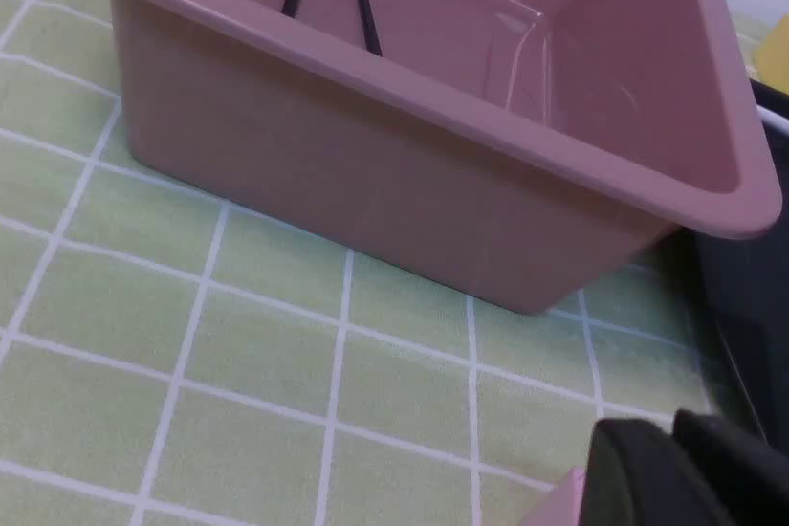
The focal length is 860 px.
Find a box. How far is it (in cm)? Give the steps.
Location: (380, 160)
Edges: (122, 112), (754, 112)
Apparent span = 754 - 122 = 632 px
True span ≈ 20.6 cm
Depth = focal length × true span / apparent span = 860 × 20.6 / 632 = 28.0 cm
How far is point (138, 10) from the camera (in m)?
0.235
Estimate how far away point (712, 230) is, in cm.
23.7
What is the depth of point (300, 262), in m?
0.295
